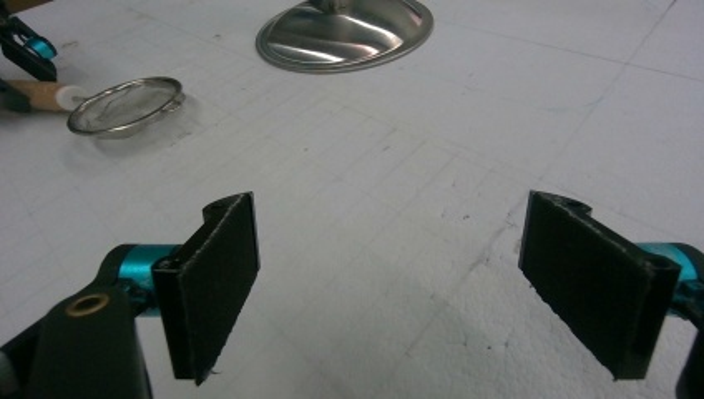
1. Which is nearer in depth, the surface at column 517, row 363 or the strainer at column 125, row 103?
Out of the surface at column 517, row 363 and the strainer at column 125, row 103, closest to the camera is the surface at column 517, row 363.
2. How far back from the lens is the surface at column 493, row 170 (millimetres)? No need to be exact.
The estimated depth of the surface at column 493, row 170 from the camera is 174 mm.
3. Pick the nearer of the surface at column 200, row 25 and the surface at column 419, row 183.
Between the surface at column 200, row 25 and the surface at column 419, row 183, the one closer to the camera is the surface at column 419, row 183.
4. distance the surface at column 493, row 170 and the strainer at column 125, row 103
(in millimetres) No need to be exact.
The surface at column 493, row 170 and the strainer at column 125, row 103 are 253 mm apart.
5. what depth is the surface at column 465, row 358 at
(in millimetres) No need to be exact.
The estimated depth of the surface at column 465, row 358 from the camera is 118 mm.
